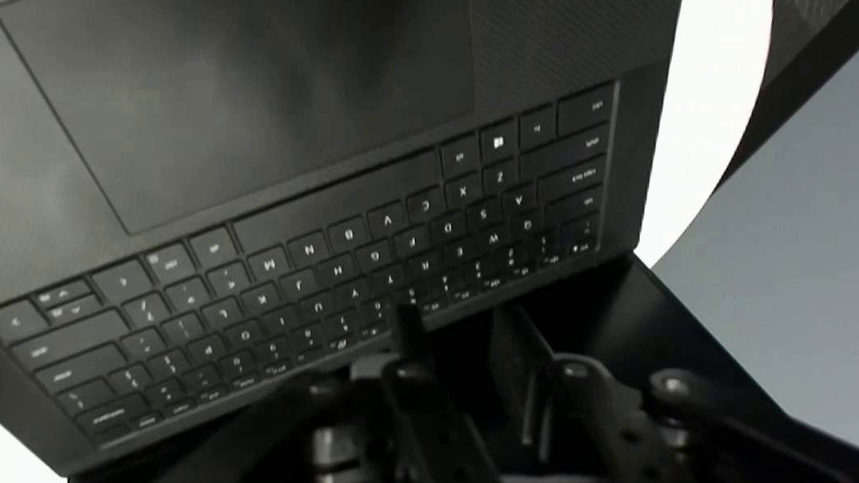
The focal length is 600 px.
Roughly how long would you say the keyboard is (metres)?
0.288 metres
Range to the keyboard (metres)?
0.275 metres
